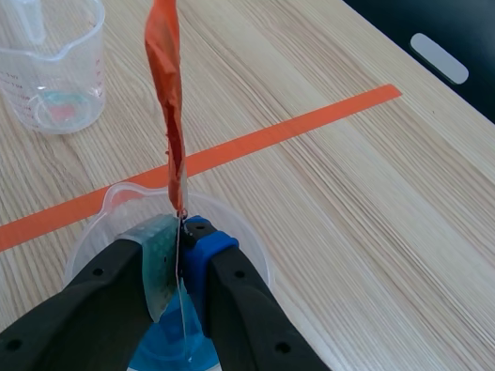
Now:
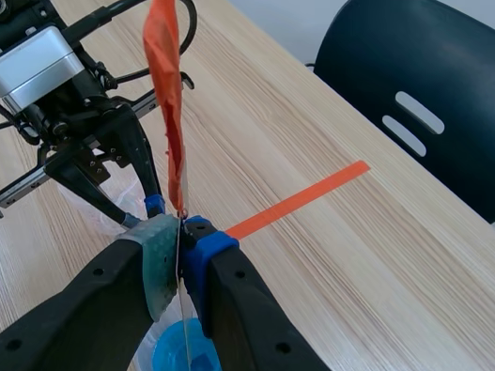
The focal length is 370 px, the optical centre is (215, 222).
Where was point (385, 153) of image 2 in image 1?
[418, 80]
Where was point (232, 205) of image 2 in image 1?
[227, 116]
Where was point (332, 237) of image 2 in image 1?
[360, 166]
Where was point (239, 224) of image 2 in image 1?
[236, 139]
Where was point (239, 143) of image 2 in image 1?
[236, 48]
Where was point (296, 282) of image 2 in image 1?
[316, 217]
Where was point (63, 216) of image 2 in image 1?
out of view
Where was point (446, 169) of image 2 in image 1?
hidden
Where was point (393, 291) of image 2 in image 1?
[443, 238]
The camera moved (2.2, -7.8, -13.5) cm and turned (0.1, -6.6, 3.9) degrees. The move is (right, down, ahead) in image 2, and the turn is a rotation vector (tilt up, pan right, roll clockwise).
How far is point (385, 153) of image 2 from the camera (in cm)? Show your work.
Same point in image 1: (418, 80)
Lens distortion: small
With the camera's turn undone = (418, 80) rotated by (-0.1, 6.6, -3.9) degrees = (466, 54)
Shift in y = 54 - 153 = -99 px
Pixels from centre = 54 - 222 = -168 px
Depth = (focal length * move down - pixels from centre * move ahead) / shift = (370 * (-7.8) - (-168) * (-13.5)) / (-99) = (-2886 - 2268) / (-99) = -5154 / (-99) = 52.1 cm
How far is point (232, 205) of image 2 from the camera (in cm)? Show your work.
Same point in image 1: (227, 116)
Lens distortion: small
With the camera's turn undone = (227, 116) rotated by (-0.1, 6.6, -3.9) degrees = (263, 114)
Shift in y = 114 - 205 = -91 px
Pixels from centre = 114 - 222 = -108 px
Depth = (focal length * move down - pixels from centre * move ahead) / shift = (370 * (-7.8) - (-108) * (-13.5)) / (-91) = (-2886 - 1458) / (-91) = -4344 / (-91) = 47.7 cm
